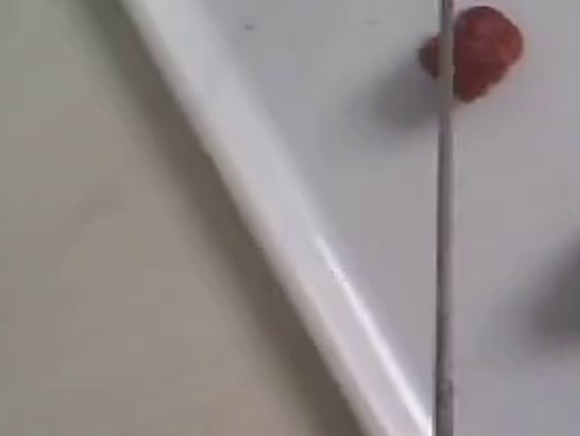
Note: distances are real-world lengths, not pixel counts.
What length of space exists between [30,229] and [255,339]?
76mm

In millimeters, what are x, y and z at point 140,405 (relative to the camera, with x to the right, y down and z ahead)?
(-43, 55, 311)

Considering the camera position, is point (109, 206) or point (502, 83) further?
point (109, 206)

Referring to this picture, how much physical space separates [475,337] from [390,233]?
3.8cm

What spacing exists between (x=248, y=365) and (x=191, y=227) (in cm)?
4.4

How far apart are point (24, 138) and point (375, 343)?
12.3cm

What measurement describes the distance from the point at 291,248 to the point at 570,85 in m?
0.091

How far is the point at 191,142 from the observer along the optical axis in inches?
12.32

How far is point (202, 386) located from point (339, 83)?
0.315 feet

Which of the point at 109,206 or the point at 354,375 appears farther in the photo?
the point at 109,206

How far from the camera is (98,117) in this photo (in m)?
0.321

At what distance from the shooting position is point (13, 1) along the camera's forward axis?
33.0 centimetres

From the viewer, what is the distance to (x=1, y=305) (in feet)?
1.065

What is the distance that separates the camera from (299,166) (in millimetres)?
302

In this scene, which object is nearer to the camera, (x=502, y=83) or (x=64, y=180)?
(x=502, y=83)

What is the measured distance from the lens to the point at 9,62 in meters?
0.329

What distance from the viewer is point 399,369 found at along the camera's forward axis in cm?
29.1

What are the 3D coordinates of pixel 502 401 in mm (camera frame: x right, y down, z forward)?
(59, 51, 283)

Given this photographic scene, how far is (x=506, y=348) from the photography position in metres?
0.284

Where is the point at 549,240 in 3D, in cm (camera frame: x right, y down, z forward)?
(7.2, 0.6, 28.3)

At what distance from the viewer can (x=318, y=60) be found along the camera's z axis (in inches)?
11.92
